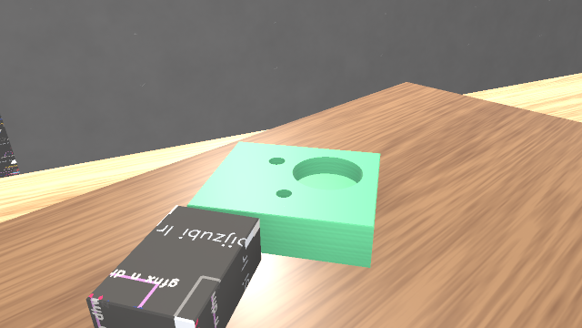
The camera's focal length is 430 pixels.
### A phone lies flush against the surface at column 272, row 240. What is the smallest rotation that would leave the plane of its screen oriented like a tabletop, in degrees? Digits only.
90

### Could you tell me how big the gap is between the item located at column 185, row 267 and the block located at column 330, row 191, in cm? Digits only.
0.4

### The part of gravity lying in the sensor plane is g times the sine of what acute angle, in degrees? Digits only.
63

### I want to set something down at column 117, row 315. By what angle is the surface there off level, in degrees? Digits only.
90

